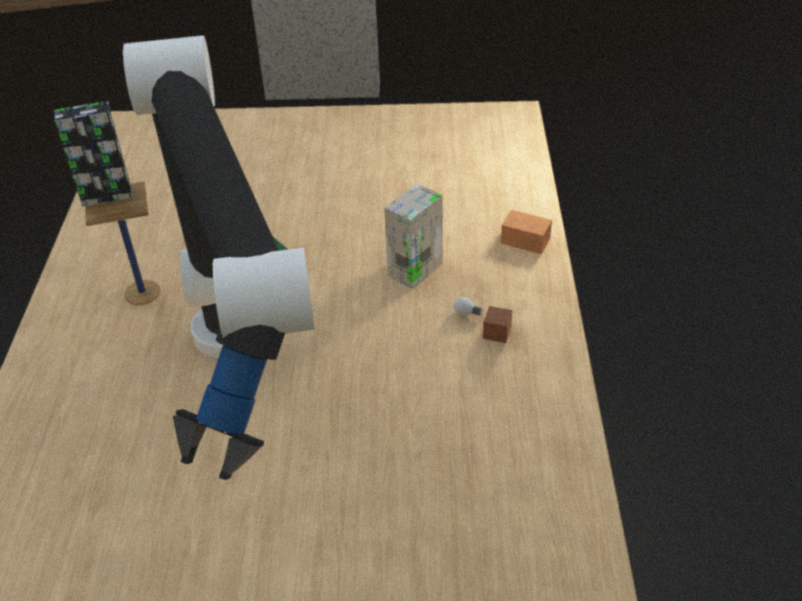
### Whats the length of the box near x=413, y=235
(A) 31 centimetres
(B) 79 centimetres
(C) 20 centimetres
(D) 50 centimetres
(C) 20 centimetres

